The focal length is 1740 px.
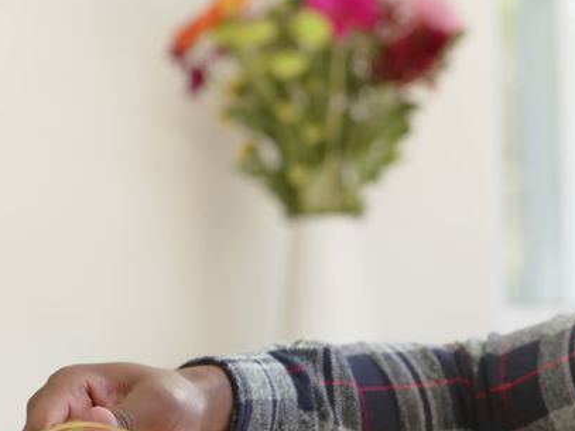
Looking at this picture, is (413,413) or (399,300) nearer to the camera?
(413,413)

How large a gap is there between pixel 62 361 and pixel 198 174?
1.28ft

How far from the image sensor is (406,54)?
9.31 ft

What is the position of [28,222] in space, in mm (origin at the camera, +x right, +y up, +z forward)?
(-404, -12, 2766)

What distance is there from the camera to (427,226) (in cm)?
304

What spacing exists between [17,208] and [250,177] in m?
0.40

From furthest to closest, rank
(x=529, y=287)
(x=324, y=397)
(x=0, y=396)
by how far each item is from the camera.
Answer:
(x=529, y=287) > (x=0, y=396) > (x=324, y=397)

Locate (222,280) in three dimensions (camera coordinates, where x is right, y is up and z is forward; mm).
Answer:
(-109, -110, 2944)

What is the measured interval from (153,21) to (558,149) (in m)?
0.79

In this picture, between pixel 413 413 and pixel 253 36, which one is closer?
pixel 413 413

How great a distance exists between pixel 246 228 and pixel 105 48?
0.38 meters

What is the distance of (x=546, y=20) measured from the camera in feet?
10.5

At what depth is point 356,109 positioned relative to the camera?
2896 mm

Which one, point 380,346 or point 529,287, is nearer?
point 380,346

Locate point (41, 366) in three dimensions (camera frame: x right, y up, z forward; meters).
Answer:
(-0.39, -0.24, 2.77)

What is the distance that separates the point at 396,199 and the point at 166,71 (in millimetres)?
460

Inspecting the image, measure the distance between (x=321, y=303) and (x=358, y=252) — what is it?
116mm

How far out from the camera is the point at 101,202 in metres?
2.84

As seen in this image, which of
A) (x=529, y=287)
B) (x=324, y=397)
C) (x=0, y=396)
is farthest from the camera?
(x=529, y=287)

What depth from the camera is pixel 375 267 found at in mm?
3031

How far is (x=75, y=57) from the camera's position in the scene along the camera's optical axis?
2831mm

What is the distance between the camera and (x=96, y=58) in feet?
9.36

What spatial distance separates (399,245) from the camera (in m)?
3.04
